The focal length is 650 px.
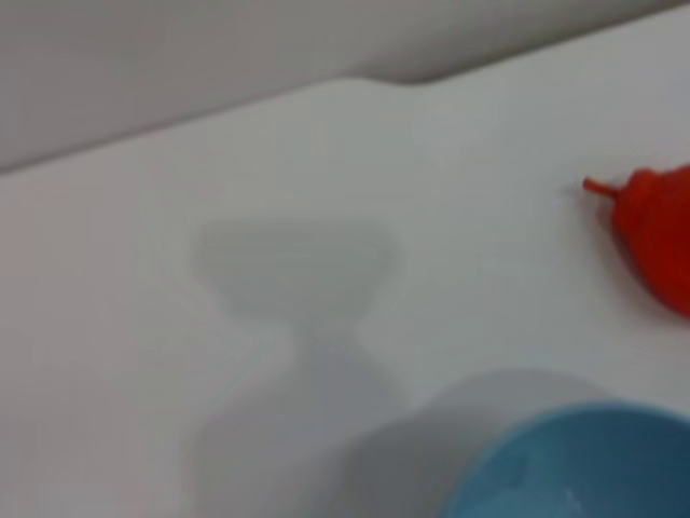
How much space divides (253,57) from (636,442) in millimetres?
259

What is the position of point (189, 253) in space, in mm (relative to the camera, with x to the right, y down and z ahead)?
(-77, -5, 341)

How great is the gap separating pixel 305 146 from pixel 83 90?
117mm

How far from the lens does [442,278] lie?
33.9 cm

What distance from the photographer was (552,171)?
1.201 ft

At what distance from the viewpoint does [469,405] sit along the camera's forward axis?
0.314m

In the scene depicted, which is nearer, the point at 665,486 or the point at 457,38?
the point at 665,486

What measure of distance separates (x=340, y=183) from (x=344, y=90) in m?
0.063

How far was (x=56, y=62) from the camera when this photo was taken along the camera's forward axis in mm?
310

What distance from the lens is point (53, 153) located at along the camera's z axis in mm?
365

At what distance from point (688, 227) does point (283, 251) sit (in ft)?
0.636

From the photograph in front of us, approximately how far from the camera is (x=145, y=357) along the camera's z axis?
0.319 meters

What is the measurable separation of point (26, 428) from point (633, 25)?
0.407m

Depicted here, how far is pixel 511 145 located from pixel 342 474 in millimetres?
202

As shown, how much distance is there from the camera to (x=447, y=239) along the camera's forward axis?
348 millimetres

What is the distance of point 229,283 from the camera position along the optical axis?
335mm

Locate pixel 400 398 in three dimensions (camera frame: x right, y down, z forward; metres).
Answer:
(0.030, 0.066, 0.314)

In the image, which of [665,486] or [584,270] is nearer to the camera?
[665,486]

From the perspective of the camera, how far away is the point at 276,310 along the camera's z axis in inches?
12.99

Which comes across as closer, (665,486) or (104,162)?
(665,486)

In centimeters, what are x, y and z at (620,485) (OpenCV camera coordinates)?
(11.6, 9.2, 27.3)
